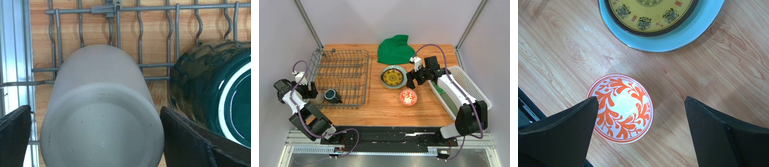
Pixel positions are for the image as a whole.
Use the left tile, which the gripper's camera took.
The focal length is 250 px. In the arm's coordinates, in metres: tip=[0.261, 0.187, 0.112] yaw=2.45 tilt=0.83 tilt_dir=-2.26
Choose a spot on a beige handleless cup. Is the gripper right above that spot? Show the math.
Beige handleless cup: at (101, 132)
Where the gripper would land: (95, 114)
Gap right in the image ~ 0.003 m
Gap up in the image ~ -0.002 m
Image right, in the arm's axes = (cos(yaw), sin(yaw)) = (cos(2.45), sin(2.45)) = (-0.770, 0.638)
Image up, in the arm's axes = (-sin(yaw), cos(yaw)) = (-0.638, -0.770)
Move = gap right * image right + gap up * image up = 0.003 * (-0.770, 0.638) + (-0.002) * (-0.638, -0.770) = (-0.001, 0.003) m
New position = tip + move = (0.261, 0.187) + (-0.001, 0.003) = (0.260, 0.190) m
Length of the move = sqrt((-0.001)**2 + 0.003**2) = 0.003 m
Lined up (within 0.02 m)? 0.003 < 0.02, so yes
